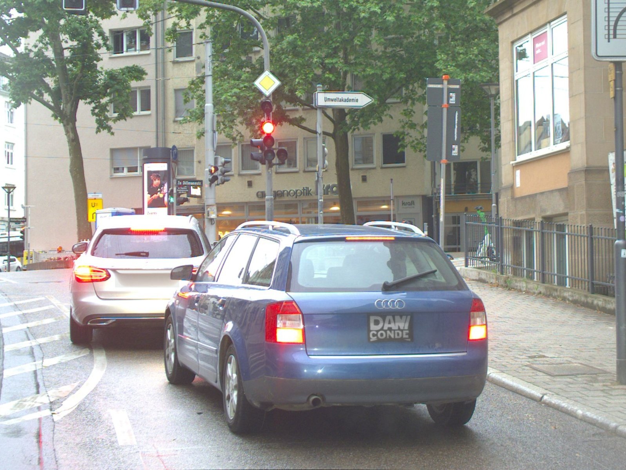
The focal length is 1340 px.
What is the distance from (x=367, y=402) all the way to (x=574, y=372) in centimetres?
444

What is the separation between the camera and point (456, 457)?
859cm

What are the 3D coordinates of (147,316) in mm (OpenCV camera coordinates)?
(-1784, 873, 14434)

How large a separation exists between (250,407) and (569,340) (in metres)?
7.06

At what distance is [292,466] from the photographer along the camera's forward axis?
8380 millimetres

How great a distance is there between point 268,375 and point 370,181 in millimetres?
52644

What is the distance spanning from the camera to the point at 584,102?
21.5 metres

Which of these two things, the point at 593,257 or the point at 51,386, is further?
the point at 593,257

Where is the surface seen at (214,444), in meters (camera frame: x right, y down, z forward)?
(-0.66, 1.38, 8.90)

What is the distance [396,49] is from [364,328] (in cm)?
4214

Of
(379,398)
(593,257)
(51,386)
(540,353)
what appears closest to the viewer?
(379,398)

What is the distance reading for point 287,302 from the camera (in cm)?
863

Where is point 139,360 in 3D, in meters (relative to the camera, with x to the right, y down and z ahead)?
(-1.85, 1.33, 14.25)

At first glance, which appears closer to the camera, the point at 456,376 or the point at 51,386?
the point at 456,376

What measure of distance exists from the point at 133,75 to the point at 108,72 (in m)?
1.89

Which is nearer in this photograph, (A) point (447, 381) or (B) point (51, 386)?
(A) point (447, 381)

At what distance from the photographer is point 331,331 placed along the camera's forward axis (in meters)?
8.50

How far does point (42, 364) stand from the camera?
43.2 feet

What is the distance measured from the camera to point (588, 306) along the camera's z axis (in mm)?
19308

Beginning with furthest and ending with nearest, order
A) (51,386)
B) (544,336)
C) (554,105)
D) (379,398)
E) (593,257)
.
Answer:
1. (554,105)
2. (593,257)
3. (544,336)
4. (51,386)
5. (379,398)

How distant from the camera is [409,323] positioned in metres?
8.61

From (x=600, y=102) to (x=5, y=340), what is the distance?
33.2 feet

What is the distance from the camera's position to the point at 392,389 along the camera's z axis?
850cm
